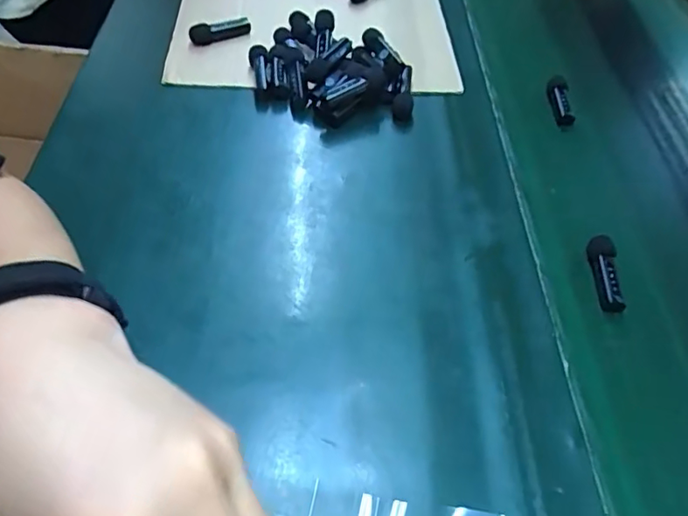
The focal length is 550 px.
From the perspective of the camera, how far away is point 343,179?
0.473 m

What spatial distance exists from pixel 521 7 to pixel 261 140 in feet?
3.277

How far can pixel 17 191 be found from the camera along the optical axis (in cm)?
29.9

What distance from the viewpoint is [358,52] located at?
0.561m

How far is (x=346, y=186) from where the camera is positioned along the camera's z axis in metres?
0.470

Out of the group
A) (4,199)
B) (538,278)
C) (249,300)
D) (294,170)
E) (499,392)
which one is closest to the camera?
(4,199)

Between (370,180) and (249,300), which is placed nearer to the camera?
(249,300)

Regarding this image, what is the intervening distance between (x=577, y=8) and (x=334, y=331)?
3.487 feet

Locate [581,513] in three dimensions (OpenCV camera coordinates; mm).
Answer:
(136, 146, 316)

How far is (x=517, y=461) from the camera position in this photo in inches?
12.84

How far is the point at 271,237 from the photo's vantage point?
0.432 metres

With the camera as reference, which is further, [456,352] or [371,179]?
[371,179]

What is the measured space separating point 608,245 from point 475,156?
14.0 centimetres

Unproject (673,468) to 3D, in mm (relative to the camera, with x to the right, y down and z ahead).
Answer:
(220, 141, 371)

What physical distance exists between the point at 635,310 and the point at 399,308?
7.31 inches

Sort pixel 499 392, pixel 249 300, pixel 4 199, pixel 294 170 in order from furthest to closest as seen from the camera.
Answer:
pixel 294 170, pixel 249 300, pixel 499 392, pixel 4 199

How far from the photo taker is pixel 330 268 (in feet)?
1.367

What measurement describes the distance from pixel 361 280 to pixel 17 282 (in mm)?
246

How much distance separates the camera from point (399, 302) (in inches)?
15.39

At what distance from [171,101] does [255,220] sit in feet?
0.587

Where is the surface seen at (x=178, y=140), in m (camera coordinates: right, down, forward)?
(-0.148, -0.106, 0.494)

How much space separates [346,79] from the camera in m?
0.510

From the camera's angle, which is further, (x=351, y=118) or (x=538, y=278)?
(x=351, y=118)
